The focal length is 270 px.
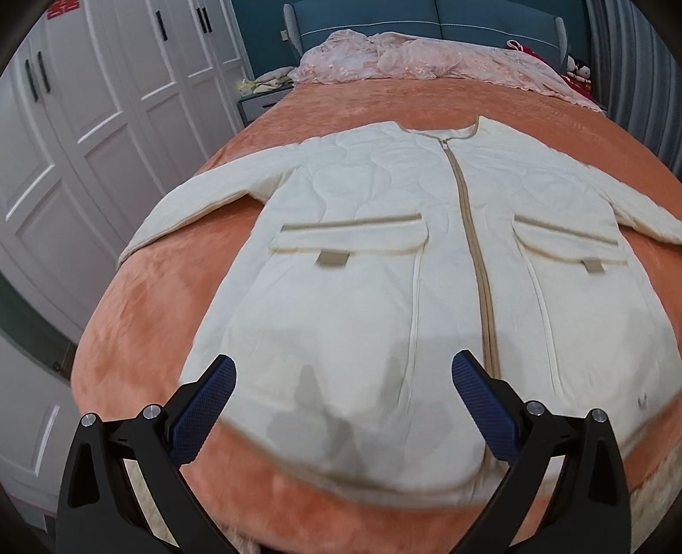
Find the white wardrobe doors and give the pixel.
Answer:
[83, 139]

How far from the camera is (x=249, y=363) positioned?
178mm

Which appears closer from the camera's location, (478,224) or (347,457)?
(347,457)

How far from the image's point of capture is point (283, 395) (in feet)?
0.526

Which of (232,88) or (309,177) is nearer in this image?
(309,177)

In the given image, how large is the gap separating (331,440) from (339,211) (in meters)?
0.221

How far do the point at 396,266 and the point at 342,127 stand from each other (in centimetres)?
46.1

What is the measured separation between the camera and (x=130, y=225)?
817 mm

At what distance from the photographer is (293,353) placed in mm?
176

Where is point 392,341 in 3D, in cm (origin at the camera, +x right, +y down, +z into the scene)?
(3.4, 4.3, 17.1)

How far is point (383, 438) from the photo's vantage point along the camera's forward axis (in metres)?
0.131

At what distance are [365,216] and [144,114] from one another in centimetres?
121.0

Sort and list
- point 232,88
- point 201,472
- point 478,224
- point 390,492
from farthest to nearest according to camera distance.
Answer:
point 232,88
point 478,224
point 201,472
point 390,492

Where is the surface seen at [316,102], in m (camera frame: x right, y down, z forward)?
(-0.085, -0.590, 0.754)

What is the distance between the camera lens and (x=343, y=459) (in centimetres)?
12.8

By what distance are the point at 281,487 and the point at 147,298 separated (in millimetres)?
281

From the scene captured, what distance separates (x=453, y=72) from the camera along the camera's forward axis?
0.877 m

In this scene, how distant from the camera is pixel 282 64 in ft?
4.493
